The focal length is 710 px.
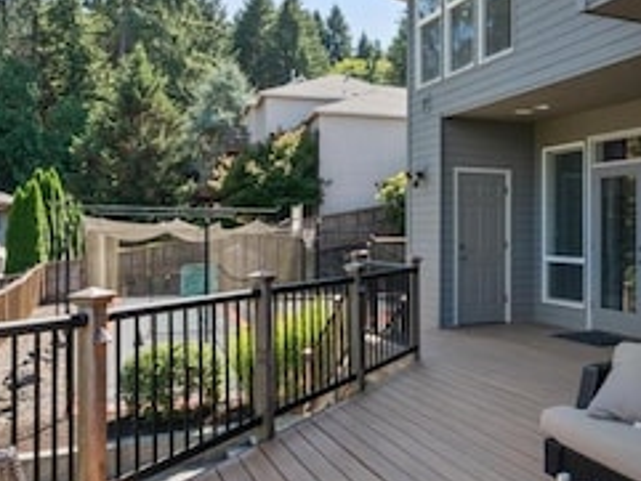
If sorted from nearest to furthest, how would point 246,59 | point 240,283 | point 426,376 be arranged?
point 426,376 → point 240,283 → point 246,59

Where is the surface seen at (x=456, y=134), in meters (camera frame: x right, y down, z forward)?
(1.80, -1.37, 8.77)

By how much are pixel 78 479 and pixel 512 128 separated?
6925 millimetres

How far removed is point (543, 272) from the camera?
871 cm

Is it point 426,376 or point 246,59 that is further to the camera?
point 246,59

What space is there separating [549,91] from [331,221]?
860cm

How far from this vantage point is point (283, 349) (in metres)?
6.13

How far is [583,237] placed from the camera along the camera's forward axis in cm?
807

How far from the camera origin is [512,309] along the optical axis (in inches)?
349

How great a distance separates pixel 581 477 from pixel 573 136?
5.86m

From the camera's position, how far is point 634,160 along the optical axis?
7.19m

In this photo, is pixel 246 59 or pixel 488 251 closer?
pixel 488 251

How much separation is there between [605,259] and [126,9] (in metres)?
25.7

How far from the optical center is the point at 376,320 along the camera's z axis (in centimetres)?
635

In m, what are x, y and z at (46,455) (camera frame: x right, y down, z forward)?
(-2.03, 1.66, 6.11)

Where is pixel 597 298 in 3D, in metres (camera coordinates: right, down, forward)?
(3.27, 0.68, 7.79)

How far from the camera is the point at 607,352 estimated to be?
664cm

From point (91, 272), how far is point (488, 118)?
34.7ft

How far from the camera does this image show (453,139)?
875cm

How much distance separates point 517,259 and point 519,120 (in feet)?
5.99

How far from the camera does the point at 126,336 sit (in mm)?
10841

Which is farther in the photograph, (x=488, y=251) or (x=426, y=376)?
(x=488, y=251)

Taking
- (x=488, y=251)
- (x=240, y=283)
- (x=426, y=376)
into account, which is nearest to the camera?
(x=426, y=376)
